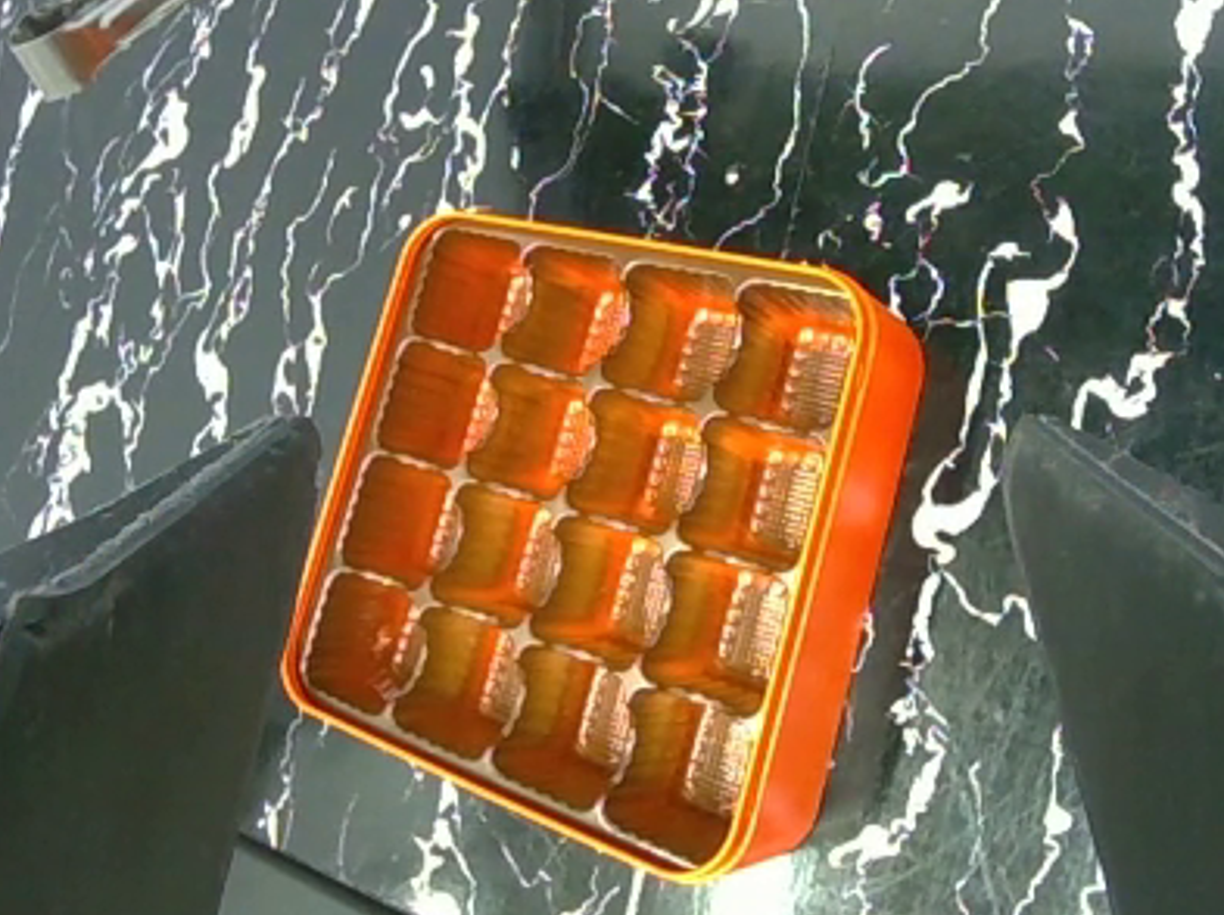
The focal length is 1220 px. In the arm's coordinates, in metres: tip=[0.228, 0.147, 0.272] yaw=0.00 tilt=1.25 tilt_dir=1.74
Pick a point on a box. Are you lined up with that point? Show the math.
Box: pixel (612, 527)
Spot straight below the gripper: (1068, 608)
Offset right in the image: about -0.145 m
Offset up in the image: about 0.033 m
Image right, in the arm's axes = (cos(yaw), sin(yaw)) = (cos(0.00), sin(0.00)) = (1.000, 0.000)
Image up, in the arm's axes = (-sin(yaw), cos(yaw)) = (0.000, 1.000)
Move = offset right * image right + offset up * image up = -0.145 * (1.000, 0.000) + 0.033 * (0.000, 1.000) = (-0.145, 0.033) m
Goal = tip + move = (0.228, 0.147) + (-0.145, 0.033) = (0.083, 0.180) m
Length of the move = sqrt((-0.145)^2 + 0.033^2) = 0.149 m
Lined up (within 0.02 m)? 0.149 >= 0.02, so no
